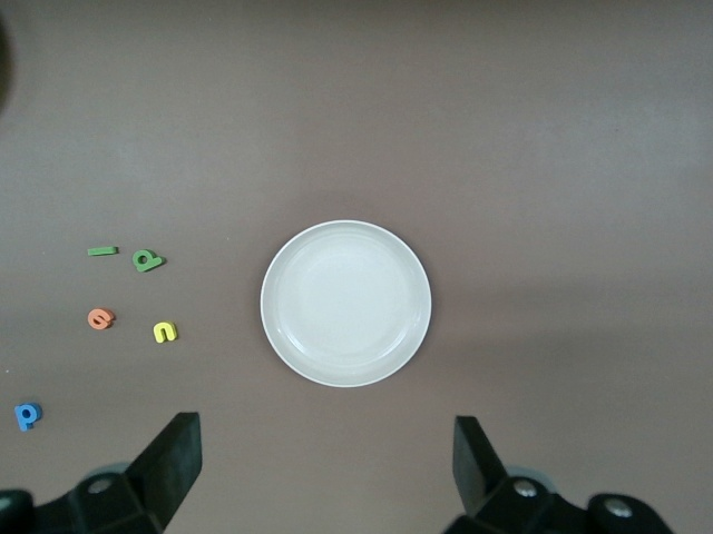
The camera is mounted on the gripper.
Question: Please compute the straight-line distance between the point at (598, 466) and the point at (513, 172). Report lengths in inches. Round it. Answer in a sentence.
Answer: Measured point to point, the point at (598, 466) and the point at (513, 172) are 16in apart.

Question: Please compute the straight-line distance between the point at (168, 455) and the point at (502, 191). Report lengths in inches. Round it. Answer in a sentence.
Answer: Measured point to point, the point at (168, 455) and the point at (502, 191) are 19in apart.

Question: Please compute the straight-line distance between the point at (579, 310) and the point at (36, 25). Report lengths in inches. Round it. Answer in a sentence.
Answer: Measured point to point, the point at (579, 310) and the point at (36, 25) are 28in apart.

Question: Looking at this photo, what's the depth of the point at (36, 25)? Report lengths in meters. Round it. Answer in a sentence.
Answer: The point at (36, 25) is at a depth of 0.48m.

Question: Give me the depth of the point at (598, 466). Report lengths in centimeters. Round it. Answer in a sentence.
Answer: The depth of the point at (598, 466) is 56cm.

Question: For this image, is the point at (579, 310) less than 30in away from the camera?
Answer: Yes

